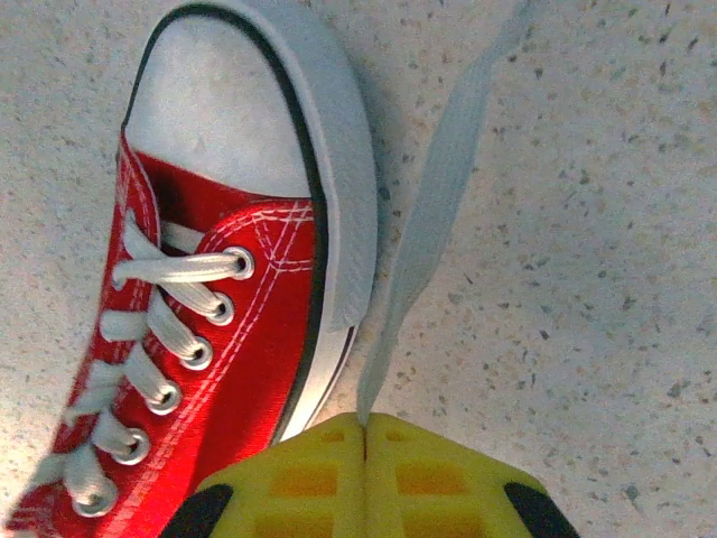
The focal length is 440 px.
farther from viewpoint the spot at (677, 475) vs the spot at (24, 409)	The spot at (24, 409).
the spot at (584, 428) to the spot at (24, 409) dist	27.1 centimetres.
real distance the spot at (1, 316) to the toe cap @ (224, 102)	21.5 centimetres.
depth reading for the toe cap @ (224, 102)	11.2 centimetres.
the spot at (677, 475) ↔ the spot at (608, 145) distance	9.0 centimetres.
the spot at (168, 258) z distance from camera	12.4 centimetres.
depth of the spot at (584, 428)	12.4 centimetres.
